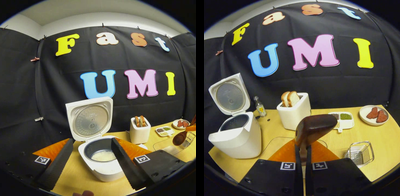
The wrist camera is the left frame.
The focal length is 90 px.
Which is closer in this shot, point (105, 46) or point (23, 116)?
point (23, 116)

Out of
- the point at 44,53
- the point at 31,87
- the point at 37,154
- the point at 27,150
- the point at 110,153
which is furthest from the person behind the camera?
the point at 44,53

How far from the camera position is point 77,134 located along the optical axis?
374 mm

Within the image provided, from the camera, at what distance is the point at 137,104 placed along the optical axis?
779mm

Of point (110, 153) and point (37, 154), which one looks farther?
point (110, 153)

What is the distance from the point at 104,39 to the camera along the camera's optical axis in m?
0.751

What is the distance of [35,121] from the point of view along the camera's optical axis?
2.228 ft

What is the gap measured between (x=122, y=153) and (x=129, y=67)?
2.767 feet

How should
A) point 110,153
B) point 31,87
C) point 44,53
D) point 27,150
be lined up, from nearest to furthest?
point 110,153 → point 27,150 → point 31,87 → point 44,53

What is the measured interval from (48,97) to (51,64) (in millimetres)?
412

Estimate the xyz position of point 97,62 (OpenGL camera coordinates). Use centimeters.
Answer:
(0.0, 38.0, -77.4)

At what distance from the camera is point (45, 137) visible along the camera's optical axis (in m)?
0.744

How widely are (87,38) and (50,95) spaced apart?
0.824 metres

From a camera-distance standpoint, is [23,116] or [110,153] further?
[23,116]

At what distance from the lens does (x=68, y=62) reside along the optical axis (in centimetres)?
77.6

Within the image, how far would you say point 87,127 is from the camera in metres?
0.402

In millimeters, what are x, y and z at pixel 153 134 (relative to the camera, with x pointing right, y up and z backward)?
(489, -341, -575)

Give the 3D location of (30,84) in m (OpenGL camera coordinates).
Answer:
(-0.674, 0.163, -0.669)

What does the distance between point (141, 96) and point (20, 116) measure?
112.7 centimetres

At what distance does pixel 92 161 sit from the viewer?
0.857 ft

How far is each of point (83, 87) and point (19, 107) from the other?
0.637 m

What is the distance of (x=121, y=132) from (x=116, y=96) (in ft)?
1.277

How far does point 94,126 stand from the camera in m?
0.427
